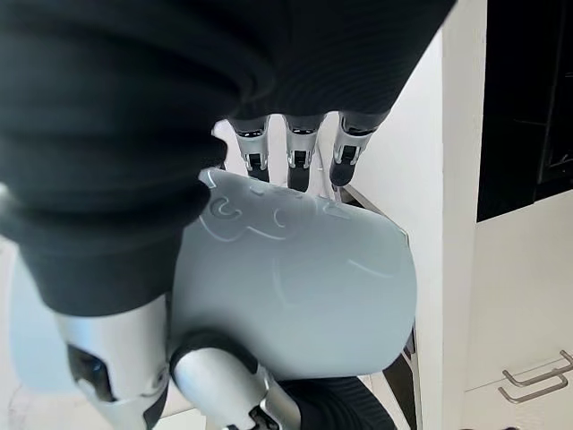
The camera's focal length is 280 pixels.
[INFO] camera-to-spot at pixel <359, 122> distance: 0.115 m
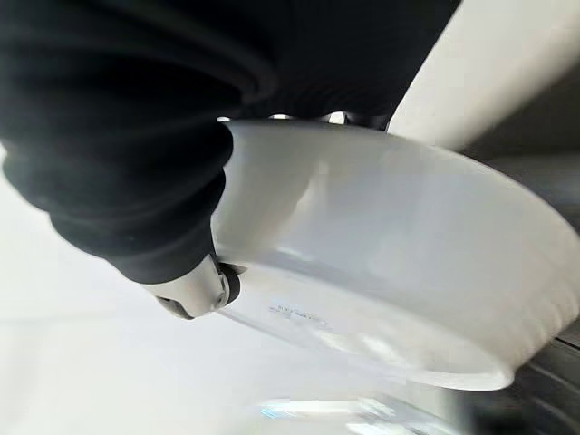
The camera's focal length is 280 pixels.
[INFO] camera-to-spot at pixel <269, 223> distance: 0.090 m
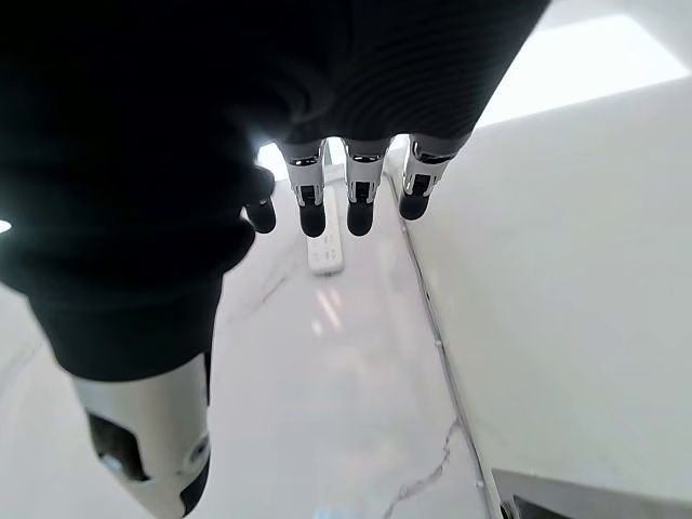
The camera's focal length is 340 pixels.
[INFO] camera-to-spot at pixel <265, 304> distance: 0.673 m
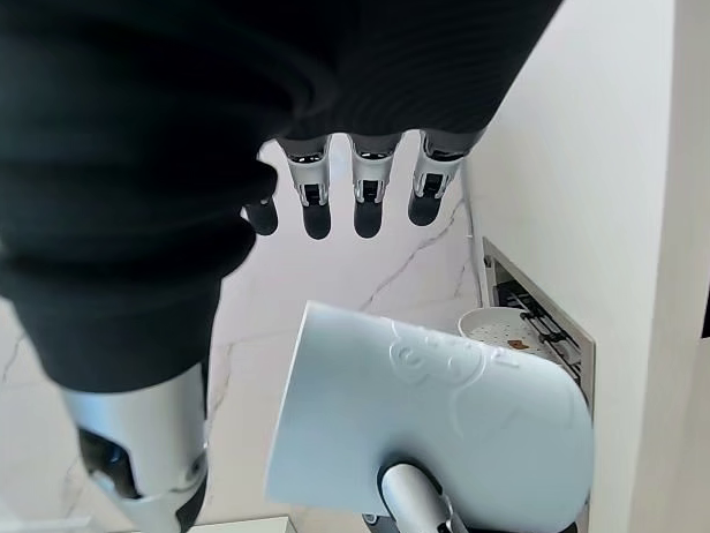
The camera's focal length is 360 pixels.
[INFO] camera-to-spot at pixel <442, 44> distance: 0.074 m
